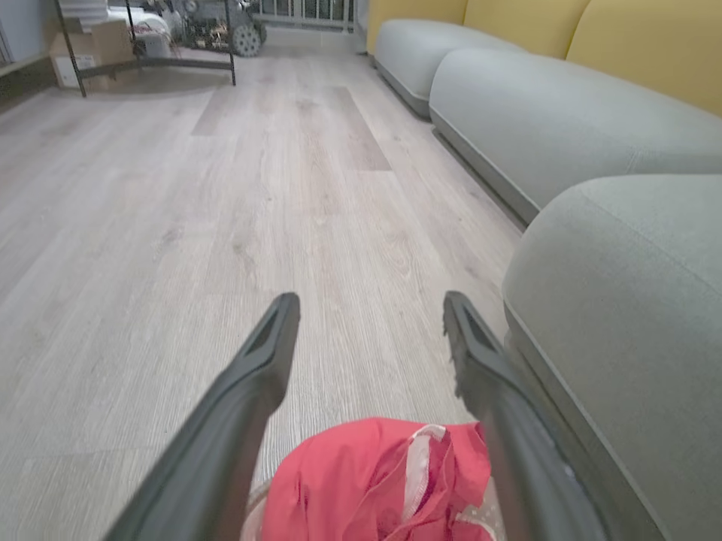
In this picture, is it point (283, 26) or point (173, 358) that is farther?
point (283, 26)

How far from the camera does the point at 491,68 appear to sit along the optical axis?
119.9 centimetres

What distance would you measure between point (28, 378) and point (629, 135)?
3.921 ft

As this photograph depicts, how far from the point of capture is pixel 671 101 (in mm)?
970

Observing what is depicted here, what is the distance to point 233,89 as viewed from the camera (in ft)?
6.438

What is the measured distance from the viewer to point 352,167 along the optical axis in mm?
1296

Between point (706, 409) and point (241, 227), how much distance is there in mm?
937

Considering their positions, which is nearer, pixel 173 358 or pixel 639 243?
pixel 639 243

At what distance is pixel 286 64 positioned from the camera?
256.3cm

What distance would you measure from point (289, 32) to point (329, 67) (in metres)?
0.913

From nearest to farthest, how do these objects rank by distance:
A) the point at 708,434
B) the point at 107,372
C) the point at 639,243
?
the point at 708,434 < the point at 639,243 < the point at 107,372

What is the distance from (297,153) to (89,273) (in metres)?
0.790

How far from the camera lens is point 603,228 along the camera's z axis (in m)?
0.452

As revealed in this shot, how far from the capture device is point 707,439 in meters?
0.320

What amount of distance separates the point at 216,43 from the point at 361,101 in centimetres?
152.7

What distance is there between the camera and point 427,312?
764 millimetres

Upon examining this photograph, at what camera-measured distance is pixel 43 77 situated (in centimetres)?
189.7

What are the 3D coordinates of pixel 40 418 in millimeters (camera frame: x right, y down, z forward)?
(-472, 219, 550)

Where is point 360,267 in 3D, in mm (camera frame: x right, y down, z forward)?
(-1, -9, 866)

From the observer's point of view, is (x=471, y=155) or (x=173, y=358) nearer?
(x=173, y=358)

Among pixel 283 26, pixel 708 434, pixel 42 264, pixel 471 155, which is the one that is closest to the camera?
pixel 708 434

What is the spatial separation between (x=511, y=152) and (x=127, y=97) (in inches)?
68.92

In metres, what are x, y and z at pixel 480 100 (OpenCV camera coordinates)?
(0.401, -0.573, 1.190)
